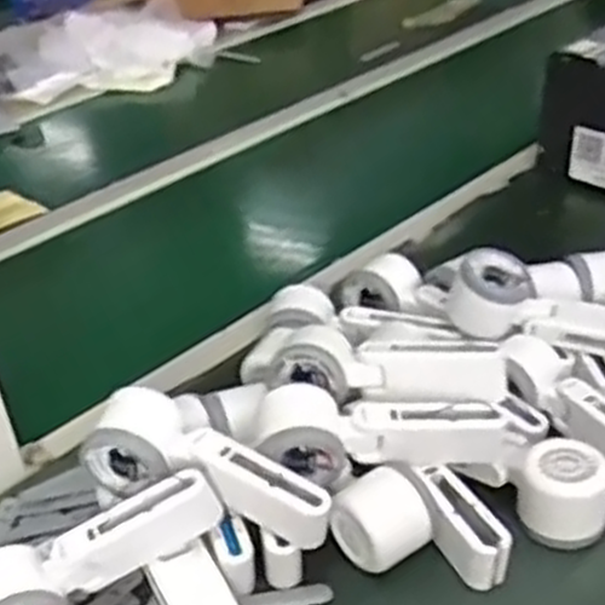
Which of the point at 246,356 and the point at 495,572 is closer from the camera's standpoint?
the point at 495,572

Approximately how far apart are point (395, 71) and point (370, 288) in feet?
3.142

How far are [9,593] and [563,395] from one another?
415mm

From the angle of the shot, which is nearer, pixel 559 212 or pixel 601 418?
pixel 601 418

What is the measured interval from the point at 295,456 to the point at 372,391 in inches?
3.61

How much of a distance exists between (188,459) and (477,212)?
1.596ft

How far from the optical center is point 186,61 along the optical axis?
155.4 centimetres

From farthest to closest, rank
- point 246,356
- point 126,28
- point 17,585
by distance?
point 126,28
point 246,356
point 17,585

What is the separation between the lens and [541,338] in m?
0.736

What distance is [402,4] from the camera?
2.122 meters

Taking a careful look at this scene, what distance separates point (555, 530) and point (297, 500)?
179 mm

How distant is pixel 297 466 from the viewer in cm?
60.8

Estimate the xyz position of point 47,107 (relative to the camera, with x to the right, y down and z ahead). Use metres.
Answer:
(-0.400, -0.306, 1.467)

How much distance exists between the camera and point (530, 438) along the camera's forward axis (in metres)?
0.673

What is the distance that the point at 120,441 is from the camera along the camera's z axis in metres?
0.592

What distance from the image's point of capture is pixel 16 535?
0.655 metres

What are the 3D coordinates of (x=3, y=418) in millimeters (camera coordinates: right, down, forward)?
(-217, 84, 667)

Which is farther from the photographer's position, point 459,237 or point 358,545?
point 459,237

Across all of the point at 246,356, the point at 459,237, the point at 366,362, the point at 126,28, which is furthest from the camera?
the point at 126,28

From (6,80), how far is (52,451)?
894mm

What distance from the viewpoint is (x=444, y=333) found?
76.5 centimetres

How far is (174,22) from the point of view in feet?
5.168

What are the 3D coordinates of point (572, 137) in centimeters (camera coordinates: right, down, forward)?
(30.1, -18.4, 105.3)
